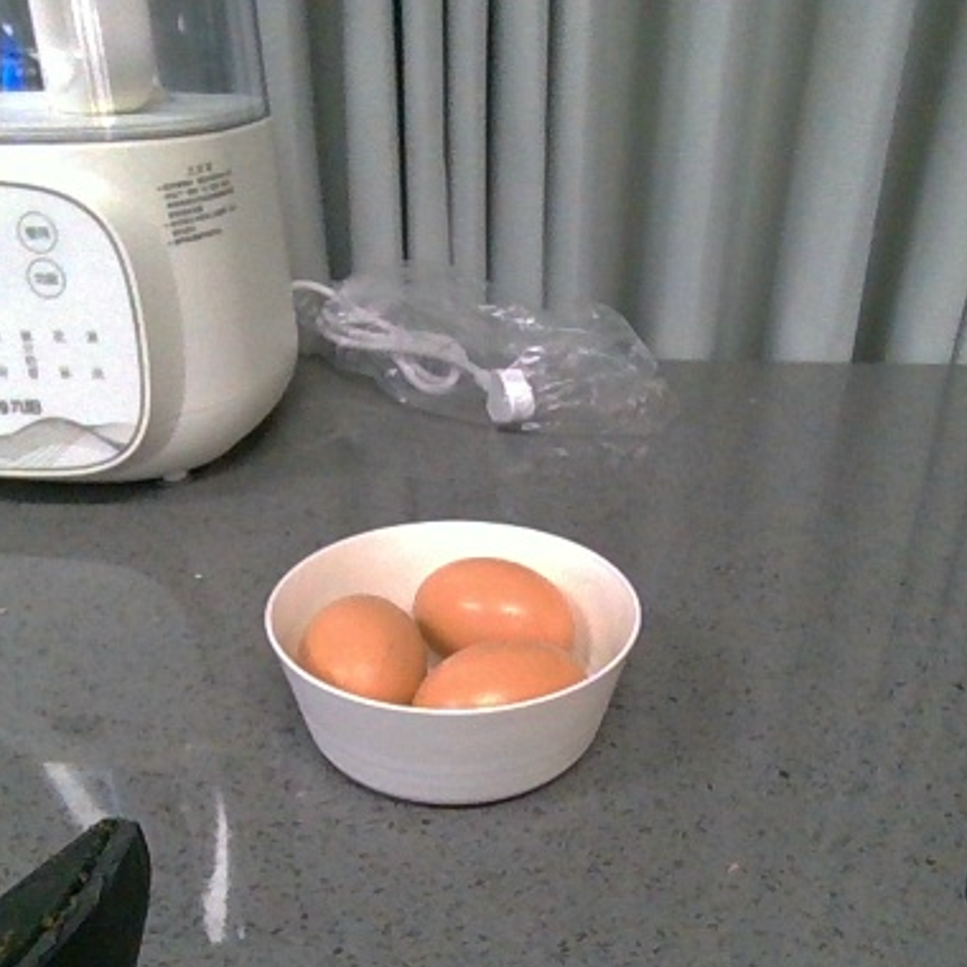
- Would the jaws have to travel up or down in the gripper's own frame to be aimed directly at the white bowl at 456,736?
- down
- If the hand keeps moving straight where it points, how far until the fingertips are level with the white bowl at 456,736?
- 15.3 centimetres
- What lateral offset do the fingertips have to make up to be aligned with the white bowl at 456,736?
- left: 0.9 centimetres
